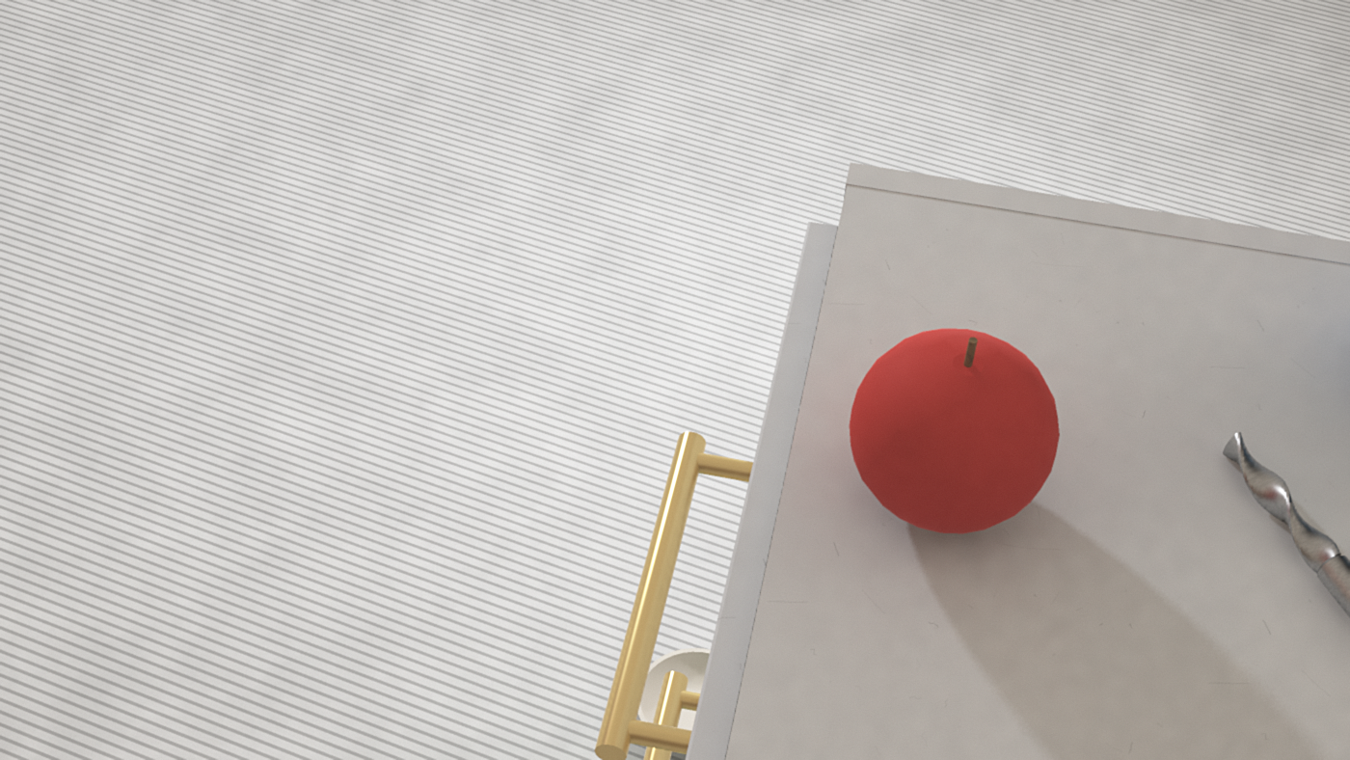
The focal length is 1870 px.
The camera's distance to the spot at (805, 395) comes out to 61.1 cm.
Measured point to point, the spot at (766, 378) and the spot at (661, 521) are 83.5 cm apart.
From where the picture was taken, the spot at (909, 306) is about 64.1 cm away.
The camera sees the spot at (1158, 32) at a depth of 184.8 cm.
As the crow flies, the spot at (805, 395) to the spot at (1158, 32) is 135.7 cm.
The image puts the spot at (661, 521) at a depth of 67.7 cm.
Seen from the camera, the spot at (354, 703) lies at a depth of 128.3 cm.
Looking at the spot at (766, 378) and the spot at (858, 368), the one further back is the spot at (766, 378).
